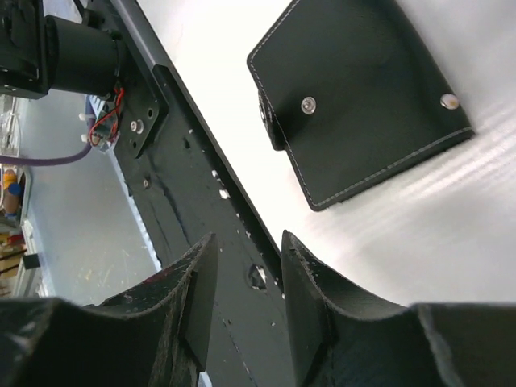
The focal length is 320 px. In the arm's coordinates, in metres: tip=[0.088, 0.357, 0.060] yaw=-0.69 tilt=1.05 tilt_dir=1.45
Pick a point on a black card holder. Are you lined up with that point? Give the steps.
Black card holder: at (359, 104)
Going straight down, the gripper lands at: (309, 227)
Error right in the image ≈ 0.037 m
Error up in the image ≈ 0.063 m
Image right, in the arm's axes = (cos(yaw), sin(yaw)) = (cos(-0.69), sin(-0.69)) = (0.771, -0.637)
Image up, in the arm's axes = (-sin(yaw), cos(yaw)) = (0.637, 0.771)
Move = error right × image right + error up × image up = 0.037 × (0.771, -0.637) + 0.063 × (0.637, 0.771) = (0.069, 0.025) m
Target = tip + move = (0.088, 0.357) + (0.069, 0.025) = (0.157, 0.382) m
Distance to move = √(0.069² + 0.025²) = 0.073 m
Lined up (within 0.02 m)? 0.073 ≥ 0.02, so no
